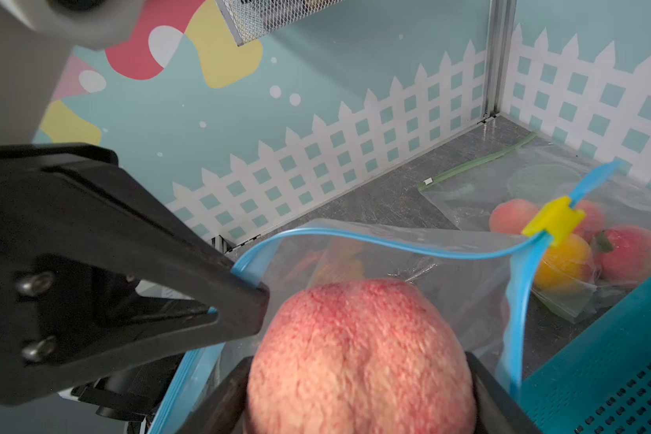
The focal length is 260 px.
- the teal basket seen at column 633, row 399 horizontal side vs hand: right
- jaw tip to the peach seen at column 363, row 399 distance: 32 millimetres
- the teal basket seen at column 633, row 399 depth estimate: 276 millimetres
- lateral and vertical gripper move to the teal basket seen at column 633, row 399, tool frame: right by 288 millimetres / down by 184 millimetres
